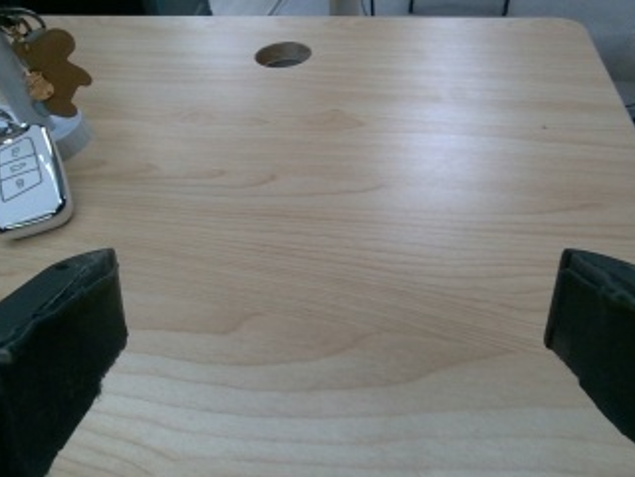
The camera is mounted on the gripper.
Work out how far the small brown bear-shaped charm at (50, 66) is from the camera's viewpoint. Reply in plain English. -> Roughly 26.4 cm from the viewpoint.
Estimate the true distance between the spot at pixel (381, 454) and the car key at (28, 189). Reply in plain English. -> Around 22.5 cm, point to point.
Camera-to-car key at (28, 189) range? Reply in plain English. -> 23.2 cm or so.
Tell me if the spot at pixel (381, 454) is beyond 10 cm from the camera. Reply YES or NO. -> YES.
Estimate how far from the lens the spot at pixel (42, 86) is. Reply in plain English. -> I'd estimate 26.7 cm.
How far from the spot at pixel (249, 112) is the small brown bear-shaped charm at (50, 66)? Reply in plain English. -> The distance is about 13.0 cm.
